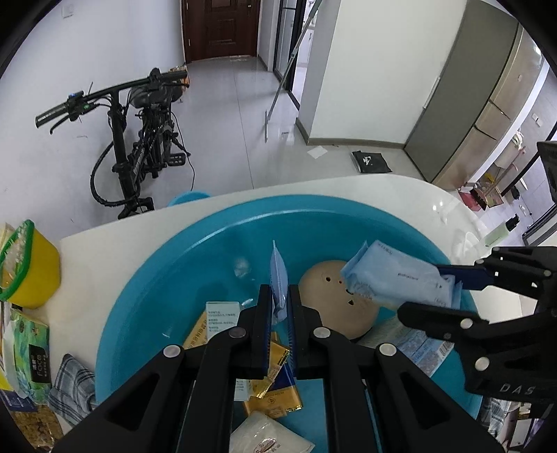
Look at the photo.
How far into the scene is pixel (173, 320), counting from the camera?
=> 15.5 cm
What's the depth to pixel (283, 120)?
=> 165.4 cm
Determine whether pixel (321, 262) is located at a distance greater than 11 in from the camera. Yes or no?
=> No
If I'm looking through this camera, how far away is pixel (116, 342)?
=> 10.7 cm
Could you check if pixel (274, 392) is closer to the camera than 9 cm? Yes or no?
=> No
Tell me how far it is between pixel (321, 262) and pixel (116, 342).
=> 19.4 cm
